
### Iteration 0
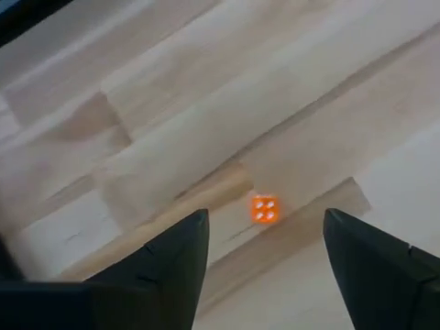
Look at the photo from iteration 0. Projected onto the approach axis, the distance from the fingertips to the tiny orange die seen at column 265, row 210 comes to five centimetres.

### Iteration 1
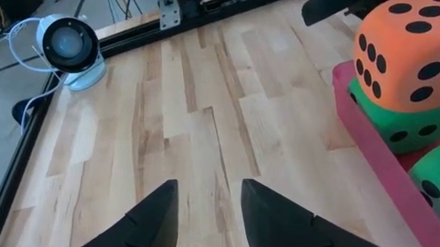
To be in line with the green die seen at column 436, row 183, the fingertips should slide eighteen centimetres right.
